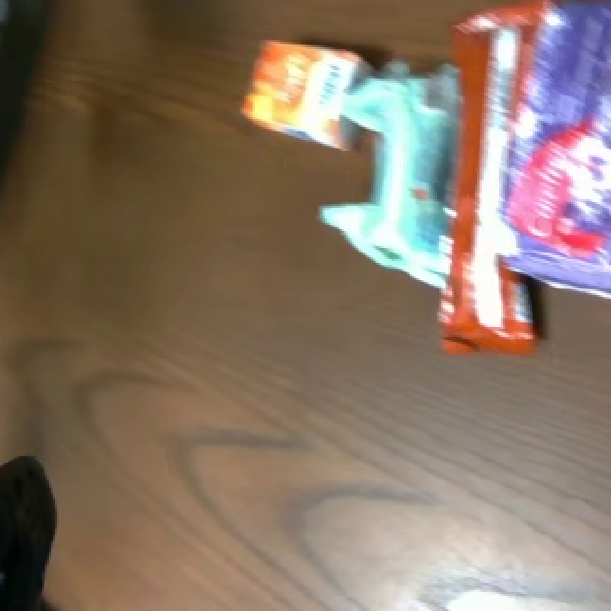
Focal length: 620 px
- How much should the hand move in the plane at right angles to the fingers to point right at the orange box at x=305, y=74? Reply in plain English.
- Getting the TCP in line with the orange box takes 2.3 cm to the left and 2.4 cm up.
- Estimate how much forward motion is left before the fingertips draw level with the teal packet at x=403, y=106. Reply in plain English.
- Measured along the approach axis, the fingertips are short of the teal packet by 25.2 cm.
- Before grasping the teal packet, what lateral and vertical alignment move is needed? Reply in plain English.
- The in-plane displacement between the gripper axis and the teal packet amounts to 3.1 cm to the right and 1.5 cm up.
- How much more forward travel do the fingers need to be level with the orange box? Reply in plain English.
- The gripper's remaining advance to be level with the orange box is 31.2 cm.
